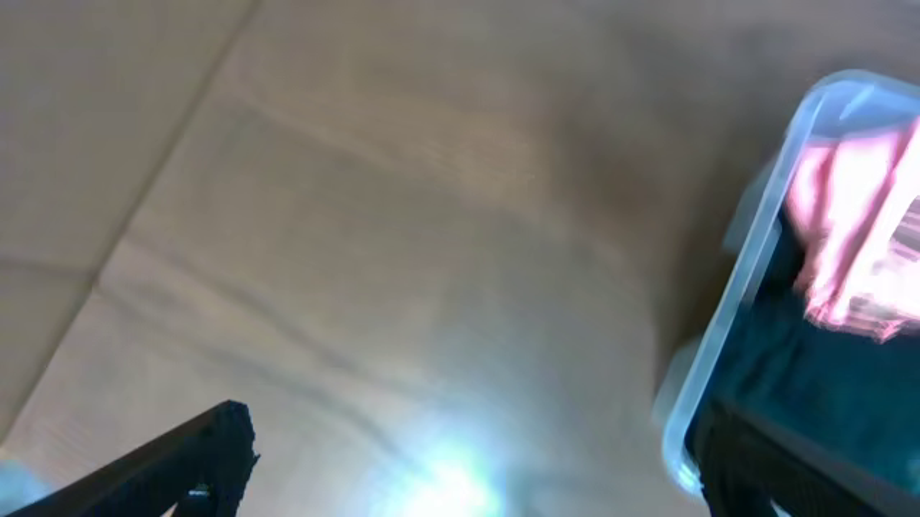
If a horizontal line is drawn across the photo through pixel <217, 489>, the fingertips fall above it.
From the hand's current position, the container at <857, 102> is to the right.
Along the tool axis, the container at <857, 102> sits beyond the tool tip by 254 mm.
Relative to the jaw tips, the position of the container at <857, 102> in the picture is higher.
